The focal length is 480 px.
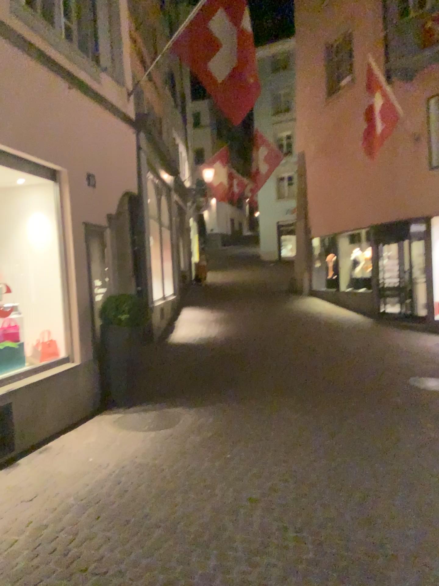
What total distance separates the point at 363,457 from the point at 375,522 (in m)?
1.02

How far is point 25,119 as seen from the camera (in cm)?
445

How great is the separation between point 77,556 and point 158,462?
1.27 metres

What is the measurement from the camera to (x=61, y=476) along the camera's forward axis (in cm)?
359

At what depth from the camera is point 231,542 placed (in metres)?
2.85

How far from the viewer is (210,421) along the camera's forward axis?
480 centimetres

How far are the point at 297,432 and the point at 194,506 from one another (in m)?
1.65

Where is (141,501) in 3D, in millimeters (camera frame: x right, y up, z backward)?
(-518, -1446, -3268)

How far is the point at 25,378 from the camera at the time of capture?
443 centimetres

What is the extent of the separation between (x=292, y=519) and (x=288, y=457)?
3.09 ft

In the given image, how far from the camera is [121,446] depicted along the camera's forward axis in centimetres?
417

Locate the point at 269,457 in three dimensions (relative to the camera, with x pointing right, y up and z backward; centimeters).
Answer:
(43, -143, -404)

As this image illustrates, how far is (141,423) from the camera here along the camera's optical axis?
15.5 ft

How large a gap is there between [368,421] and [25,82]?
4672 millimetres

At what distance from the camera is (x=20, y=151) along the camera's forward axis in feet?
14.4

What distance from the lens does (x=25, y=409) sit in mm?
4324

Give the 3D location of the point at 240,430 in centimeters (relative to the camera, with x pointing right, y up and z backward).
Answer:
(20, -136, -460)
